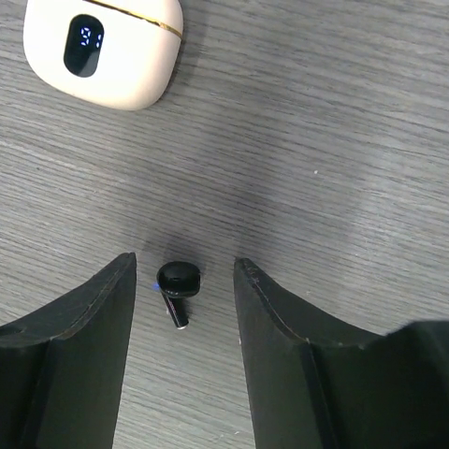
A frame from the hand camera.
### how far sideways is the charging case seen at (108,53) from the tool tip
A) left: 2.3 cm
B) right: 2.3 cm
A)

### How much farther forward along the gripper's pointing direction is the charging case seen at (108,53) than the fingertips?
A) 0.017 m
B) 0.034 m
B)

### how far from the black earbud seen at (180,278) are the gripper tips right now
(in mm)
4 mm

